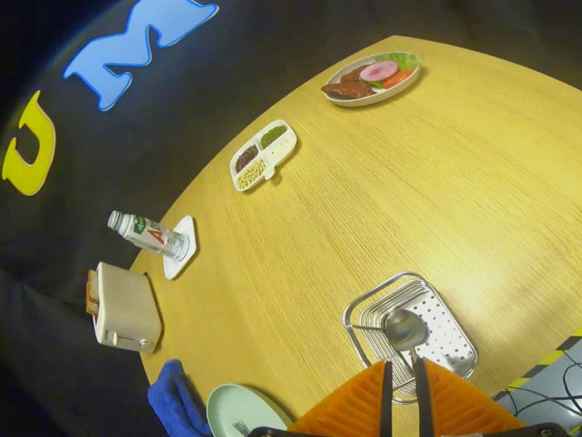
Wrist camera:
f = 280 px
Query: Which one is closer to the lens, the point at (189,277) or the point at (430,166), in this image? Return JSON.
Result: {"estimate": "point at (430,166)"}
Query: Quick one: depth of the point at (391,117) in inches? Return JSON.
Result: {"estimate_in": 17.8}
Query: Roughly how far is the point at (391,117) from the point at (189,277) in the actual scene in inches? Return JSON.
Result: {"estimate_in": 21.1}
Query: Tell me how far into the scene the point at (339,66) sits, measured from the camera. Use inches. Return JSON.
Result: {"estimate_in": 27.9}
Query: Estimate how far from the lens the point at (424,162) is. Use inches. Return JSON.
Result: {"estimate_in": 14.1}
